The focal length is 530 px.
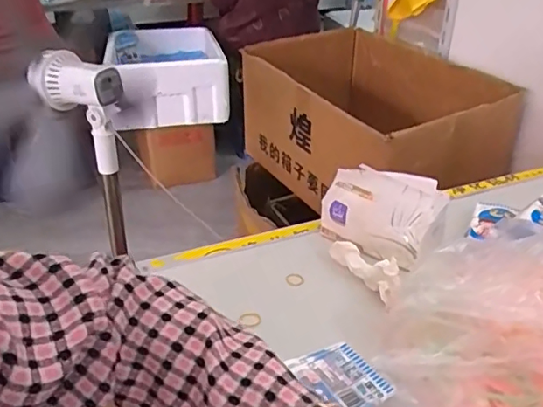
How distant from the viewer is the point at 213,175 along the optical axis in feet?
6.977

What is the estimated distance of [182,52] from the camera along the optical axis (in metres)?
2.001

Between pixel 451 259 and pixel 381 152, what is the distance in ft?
1.262

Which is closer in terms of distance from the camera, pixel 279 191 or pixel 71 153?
pixel 71 153

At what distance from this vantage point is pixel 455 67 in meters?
1.096

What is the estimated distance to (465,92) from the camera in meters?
1.100

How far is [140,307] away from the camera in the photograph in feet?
1.105

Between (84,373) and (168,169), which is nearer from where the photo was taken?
(84,373)

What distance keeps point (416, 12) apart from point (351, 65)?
0.644ft

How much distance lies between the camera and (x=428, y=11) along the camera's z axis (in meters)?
1.191

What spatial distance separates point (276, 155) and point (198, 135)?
0.770 m

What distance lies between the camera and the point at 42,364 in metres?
0.269

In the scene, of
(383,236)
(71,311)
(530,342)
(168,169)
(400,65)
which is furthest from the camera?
(168,169)

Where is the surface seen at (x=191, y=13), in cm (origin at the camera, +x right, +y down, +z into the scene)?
(-41.0, -96.9, 271.0)

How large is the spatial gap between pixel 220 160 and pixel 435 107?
1.046m

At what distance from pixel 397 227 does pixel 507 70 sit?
85.7 centimetres

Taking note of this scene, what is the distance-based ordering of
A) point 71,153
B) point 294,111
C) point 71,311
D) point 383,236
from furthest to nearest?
1. point 294,111
2. point 71,153
3. point 383,236
4. point 71,311

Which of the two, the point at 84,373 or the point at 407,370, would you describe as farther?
the point at 407,370

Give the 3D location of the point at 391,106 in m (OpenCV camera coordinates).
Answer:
(0.285, -0.230, 1.264)

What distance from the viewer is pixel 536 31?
3.961 ft

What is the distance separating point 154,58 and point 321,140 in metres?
1.088

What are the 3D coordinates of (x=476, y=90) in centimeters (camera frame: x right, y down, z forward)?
(41.8, -23.1, 108.4)

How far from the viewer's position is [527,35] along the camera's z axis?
3.972 feet
